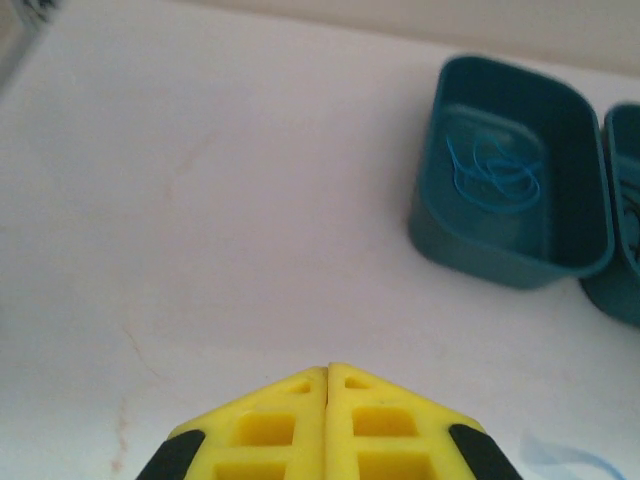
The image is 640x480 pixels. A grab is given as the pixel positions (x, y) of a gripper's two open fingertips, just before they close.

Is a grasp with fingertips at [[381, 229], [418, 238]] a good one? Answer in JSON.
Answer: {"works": false, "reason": "finger_hits_object"}

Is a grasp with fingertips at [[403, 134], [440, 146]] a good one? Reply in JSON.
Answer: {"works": true}

